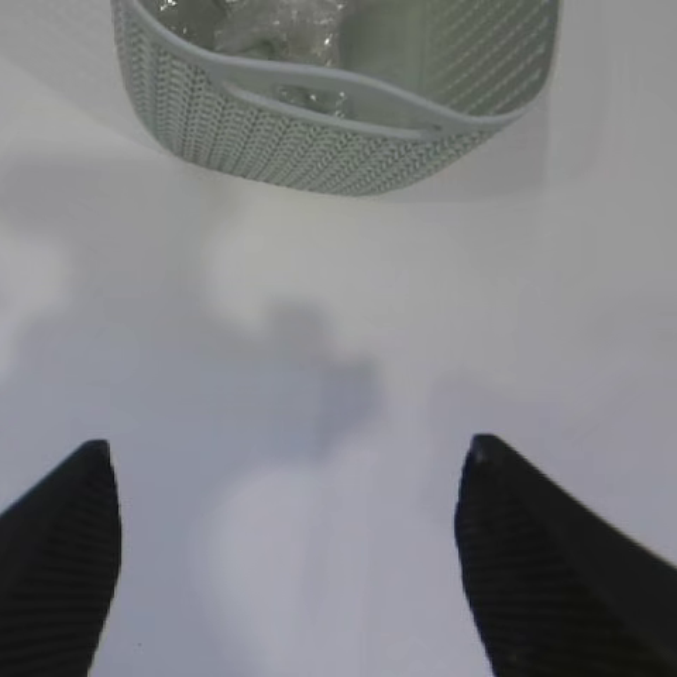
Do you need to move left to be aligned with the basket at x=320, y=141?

no

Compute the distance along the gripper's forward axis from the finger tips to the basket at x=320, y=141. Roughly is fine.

0.14 m

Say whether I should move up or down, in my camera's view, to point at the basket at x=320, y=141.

up

